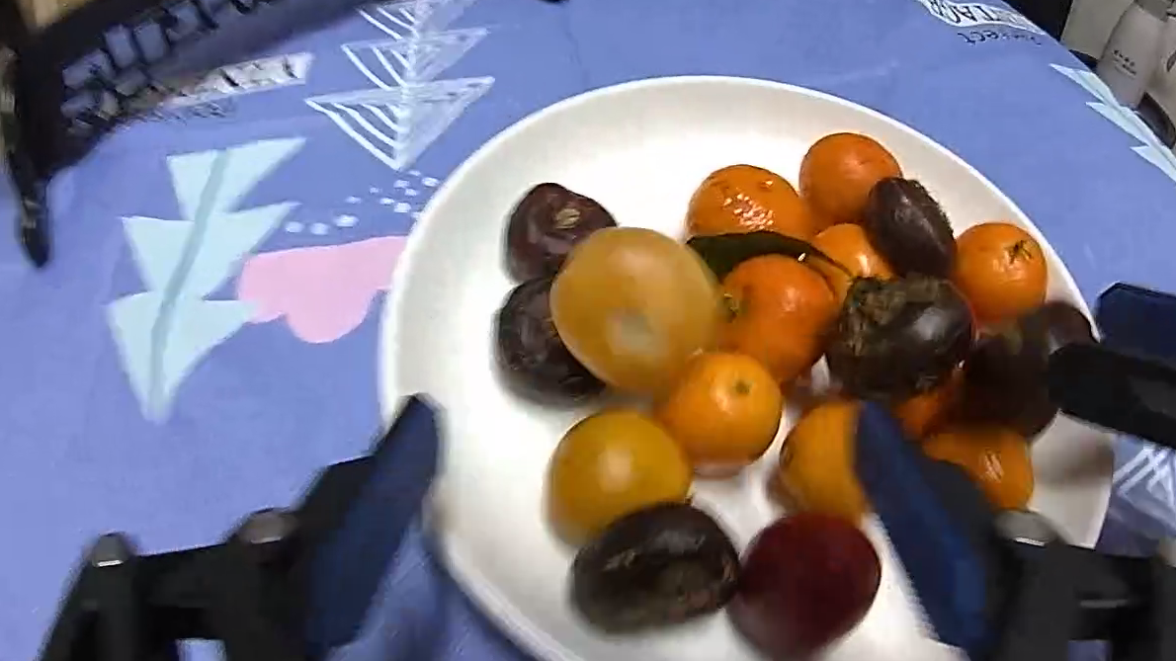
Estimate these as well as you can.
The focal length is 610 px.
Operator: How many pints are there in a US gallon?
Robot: Eight pints.
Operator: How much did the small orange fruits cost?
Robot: The photo can't tell me that.
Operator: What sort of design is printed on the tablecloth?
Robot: It has simple tree-like shapes in pale and white tones, along with a pink blob and small white dots.
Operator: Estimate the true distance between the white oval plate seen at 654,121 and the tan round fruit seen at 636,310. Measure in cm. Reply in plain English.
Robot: The actual distance between the white oval plate seen at 654,121 and the tan round fruit seen at 636,310 is close to 13.3 centimetres.
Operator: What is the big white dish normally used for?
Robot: It is normally used for holding or serving food.
